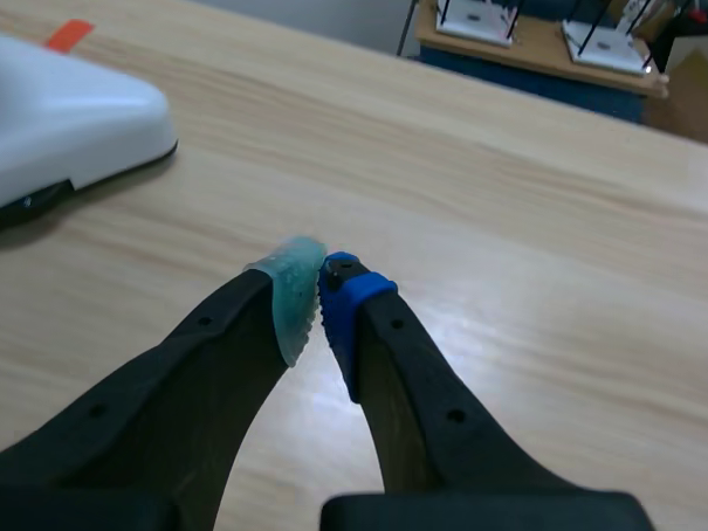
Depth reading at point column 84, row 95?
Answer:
0.242 m
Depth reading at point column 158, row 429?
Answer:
0.068 m
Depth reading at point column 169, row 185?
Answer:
0.279 m
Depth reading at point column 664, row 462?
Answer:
0.226 m
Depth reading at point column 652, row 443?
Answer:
0.230 m
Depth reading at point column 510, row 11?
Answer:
1.029 m
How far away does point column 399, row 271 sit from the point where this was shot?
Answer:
0.266 m
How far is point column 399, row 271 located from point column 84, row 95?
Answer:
0.196 m
